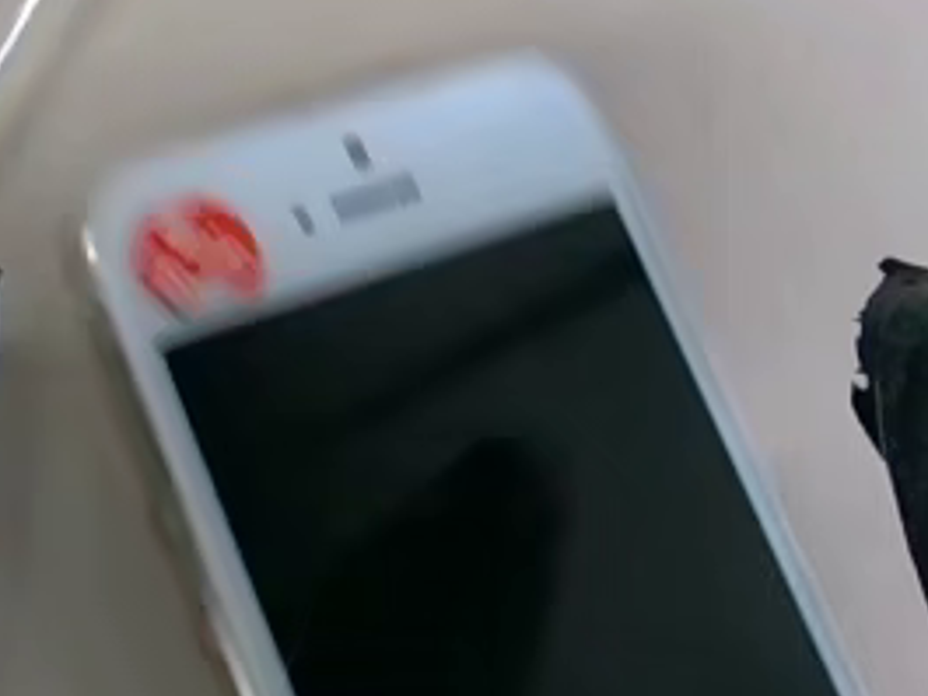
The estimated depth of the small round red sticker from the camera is 0.121 m.
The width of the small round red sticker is 0.011 m.
